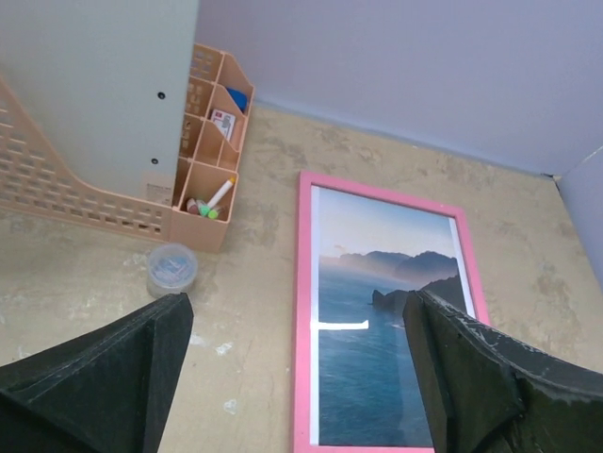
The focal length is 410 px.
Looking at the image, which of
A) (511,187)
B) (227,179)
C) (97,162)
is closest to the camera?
(97,162)

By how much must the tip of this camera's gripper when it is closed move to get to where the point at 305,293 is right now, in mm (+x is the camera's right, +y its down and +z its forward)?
(7, 72, 443)

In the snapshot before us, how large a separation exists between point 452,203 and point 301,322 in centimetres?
42.6

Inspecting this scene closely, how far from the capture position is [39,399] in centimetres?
7.2

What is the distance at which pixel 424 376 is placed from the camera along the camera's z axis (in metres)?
0.129

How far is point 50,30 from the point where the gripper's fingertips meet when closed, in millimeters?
389

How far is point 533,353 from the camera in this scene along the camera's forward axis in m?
0.086

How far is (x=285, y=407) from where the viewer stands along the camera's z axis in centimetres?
50.6

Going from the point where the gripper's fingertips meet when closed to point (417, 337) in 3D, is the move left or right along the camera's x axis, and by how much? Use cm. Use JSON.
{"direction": "right", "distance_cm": 4.0}

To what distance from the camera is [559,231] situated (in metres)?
0.874

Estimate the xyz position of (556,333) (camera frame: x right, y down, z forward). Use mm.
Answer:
(468, 196, 713)

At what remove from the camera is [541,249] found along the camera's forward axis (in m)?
0.819

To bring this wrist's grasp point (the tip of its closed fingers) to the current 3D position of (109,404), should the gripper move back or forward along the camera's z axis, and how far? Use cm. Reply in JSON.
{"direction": "back", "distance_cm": 5.3}

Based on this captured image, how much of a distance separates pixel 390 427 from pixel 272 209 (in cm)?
35.9

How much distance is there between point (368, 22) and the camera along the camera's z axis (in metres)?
0.660

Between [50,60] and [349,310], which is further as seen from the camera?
[349,310]

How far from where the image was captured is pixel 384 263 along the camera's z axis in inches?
26.17

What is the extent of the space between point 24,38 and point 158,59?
0.117m

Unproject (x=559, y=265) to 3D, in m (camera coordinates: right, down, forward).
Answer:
(0.538, 0.082, 0.813)

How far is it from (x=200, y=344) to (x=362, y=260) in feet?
0.928

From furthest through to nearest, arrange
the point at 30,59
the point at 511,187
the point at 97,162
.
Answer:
the point at 511,187 → the point at 97,162 → the point at 30,59

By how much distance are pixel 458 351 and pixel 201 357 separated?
45.4cm

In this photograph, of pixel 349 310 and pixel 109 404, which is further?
pixel 349 310

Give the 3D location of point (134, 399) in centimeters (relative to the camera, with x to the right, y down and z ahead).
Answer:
(-4.3, 4.5, 10.7)

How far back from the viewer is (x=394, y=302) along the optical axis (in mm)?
630

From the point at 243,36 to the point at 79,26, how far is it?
0.342 m

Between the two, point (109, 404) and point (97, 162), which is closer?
point (109, 404)
